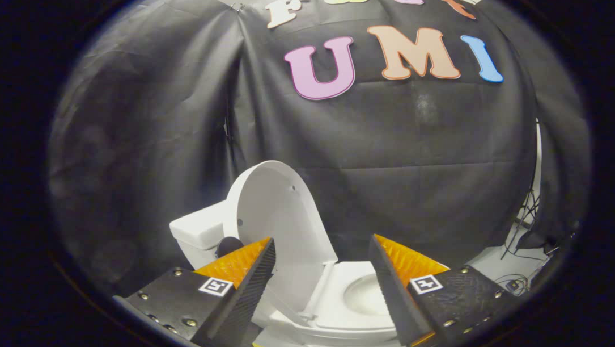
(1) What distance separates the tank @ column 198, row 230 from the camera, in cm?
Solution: 24.5
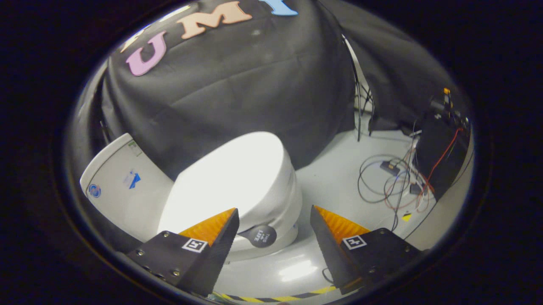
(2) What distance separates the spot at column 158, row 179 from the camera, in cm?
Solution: 40.6
